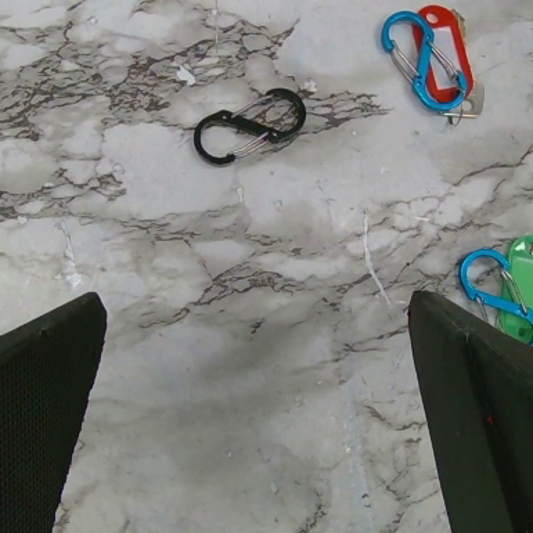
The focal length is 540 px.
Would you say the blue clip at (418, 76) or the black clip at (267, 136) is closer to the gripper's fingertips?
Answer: black clip
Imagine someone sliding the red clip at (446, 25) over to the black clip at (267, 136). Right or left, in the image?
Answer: left
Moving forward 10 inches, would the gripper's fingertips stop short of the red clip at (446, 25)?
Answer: no
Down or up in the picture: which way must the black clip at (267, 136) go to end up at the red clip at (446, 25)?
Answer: up
